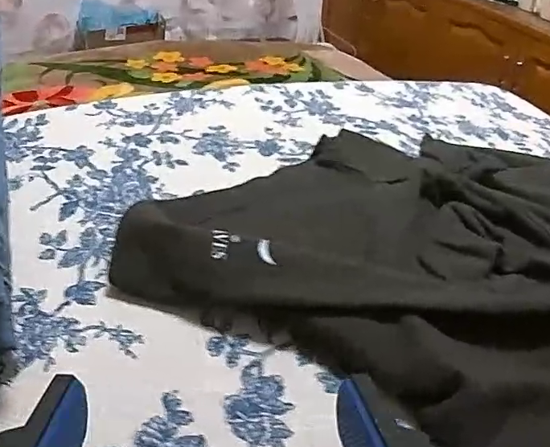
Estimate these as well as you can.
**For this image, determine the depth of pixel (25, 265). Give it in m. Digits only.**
0.20

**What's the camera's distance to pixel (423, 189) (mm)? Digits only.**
267

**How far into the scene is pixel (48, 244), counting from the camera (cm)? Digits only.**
22

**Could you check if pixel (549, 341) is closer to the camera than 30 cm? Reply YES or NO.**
YES

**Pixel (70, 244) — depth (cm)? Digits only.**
22

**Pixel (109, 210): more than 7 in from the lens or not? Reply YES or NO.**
YES

